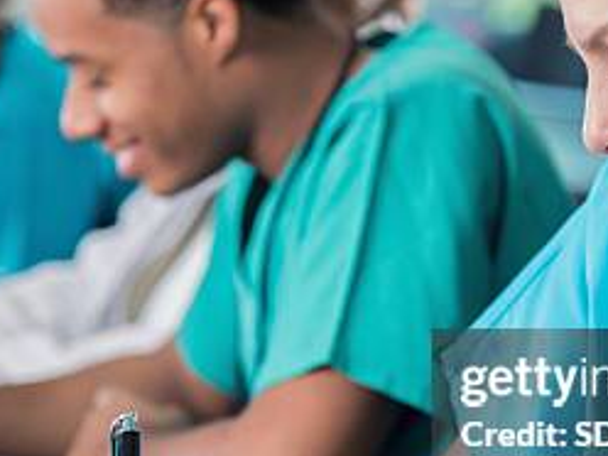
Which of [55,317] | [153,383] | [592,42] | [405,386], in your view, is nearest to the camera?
[592,42]

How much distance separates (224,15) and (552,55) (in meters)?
3.15

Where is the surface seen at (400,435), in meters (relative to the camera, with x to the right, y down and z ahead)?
(0.08, 0.17, 1.88)

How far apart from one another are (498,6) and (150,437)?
4588mm

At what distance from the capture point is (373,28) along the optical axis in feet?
6.88

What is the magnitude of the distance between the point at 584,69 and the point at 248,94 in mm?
641

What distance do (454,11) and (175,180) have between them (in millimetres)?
4492

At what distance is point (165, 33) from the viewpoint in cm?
196

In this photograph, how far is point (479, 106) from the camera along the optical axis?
193 cm

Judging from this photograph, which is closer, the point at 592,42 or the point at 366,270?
the point at 592,42

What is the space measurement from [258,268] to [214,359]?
168mm

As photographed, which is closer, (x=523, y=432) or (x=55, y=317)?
(x=523, y=432)

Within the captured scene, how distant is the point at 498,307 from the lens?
161 centimetres

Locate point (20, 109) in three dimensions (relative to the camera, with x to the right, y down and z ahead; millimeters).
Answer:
(-372, -156, 3083)

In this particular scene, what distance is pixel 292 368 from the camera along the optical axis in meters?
1.84

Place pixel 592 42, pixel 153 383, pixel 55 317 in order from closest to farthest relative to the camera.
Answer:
pixel 592 42 < pixel 153 383 < pixel 55 317

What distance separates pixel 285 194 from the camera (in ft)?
6.50

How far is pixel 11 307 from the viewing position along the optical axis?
2.75 meters

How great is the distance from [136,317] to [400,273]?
84 centimetres

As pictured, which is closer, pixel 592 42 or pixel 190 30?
pixel 592 42

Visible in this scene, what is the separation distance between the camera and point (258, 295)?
2.01 metres

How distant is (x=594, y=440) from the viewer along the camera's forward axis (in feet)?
5.01

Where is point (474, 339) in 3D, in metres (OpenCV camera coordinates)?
(0.12, 0.08, 1.63)
